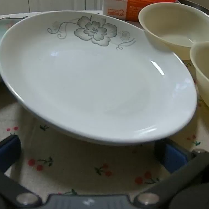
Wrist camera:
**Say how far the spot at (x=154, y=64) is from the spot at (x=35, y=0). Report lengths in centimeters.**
115.0 centimeters

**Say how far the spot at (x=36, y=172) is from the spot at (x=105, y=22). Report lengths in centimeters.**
16.3 centimeters

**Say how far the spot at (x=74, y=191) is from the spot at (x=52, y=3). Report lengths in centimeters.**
121.3 centimeters

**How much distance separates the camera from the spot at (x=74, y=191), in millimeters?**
114 millimeters

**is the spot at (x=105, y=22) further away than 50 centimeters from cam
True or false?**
False

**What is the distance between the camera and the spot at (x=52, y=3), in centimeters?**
109.3 centimeters

